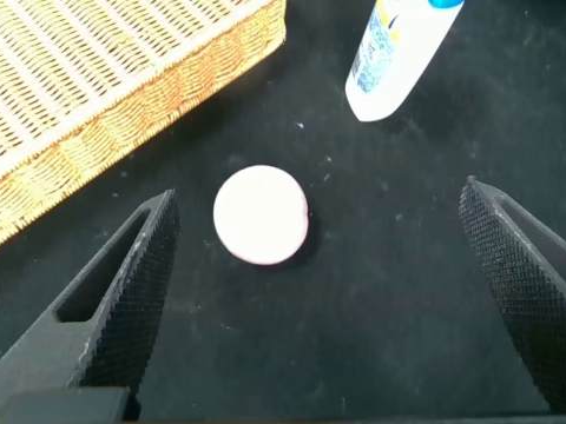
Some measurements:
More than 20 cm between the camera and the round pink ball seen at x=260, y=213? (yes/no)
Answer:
Yes
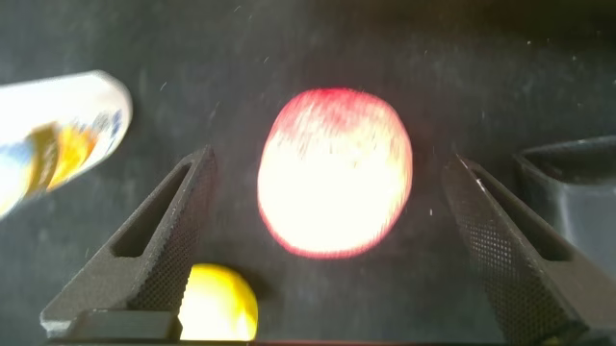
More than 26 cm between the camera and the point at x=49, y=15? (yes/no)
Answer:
No
